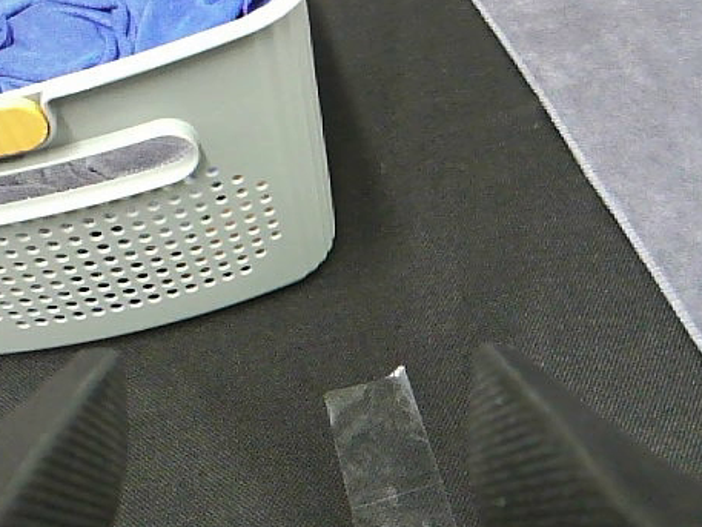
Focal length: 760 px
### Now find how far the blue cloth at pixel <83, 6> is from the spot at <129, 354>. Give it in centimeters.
approx 24.9 cm

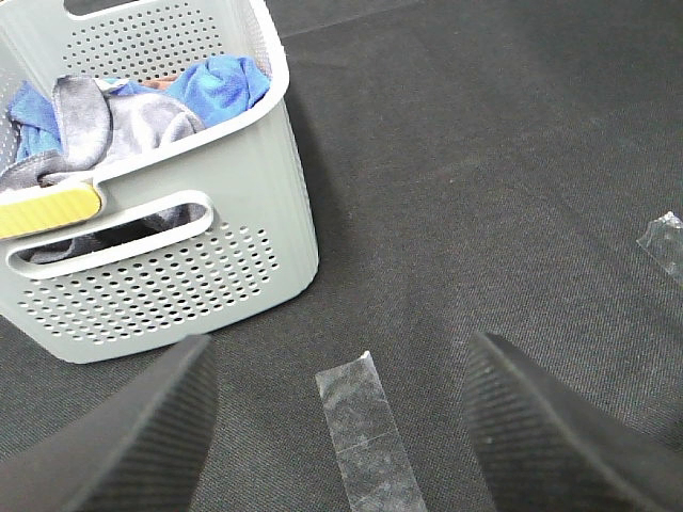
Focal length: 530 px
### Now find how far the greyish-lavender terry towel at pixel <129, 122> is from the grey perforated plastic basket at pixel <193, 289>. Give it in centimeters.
approx 20.1 cm

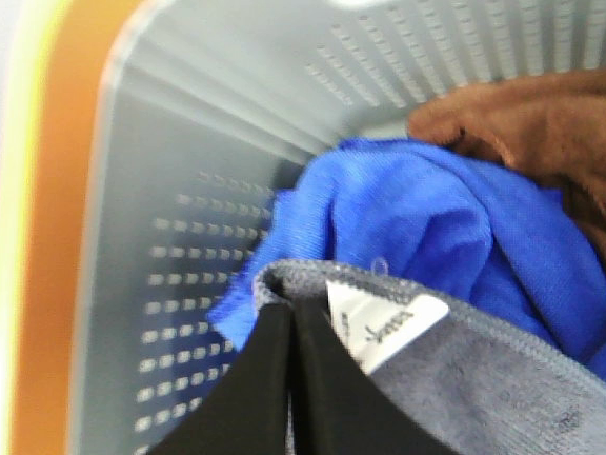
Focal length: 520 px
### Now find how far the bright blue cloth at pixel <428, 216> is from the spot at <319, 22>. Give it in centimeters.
approx 8.6 cm

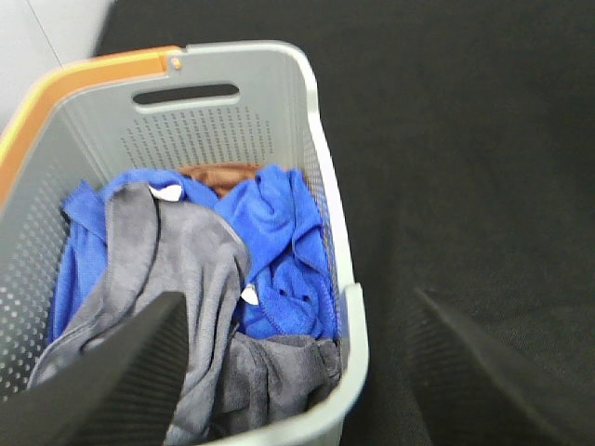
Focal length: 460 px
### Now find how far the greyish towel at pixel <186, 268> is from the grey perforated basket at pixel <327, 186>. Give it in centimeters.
approx 14.8 cm

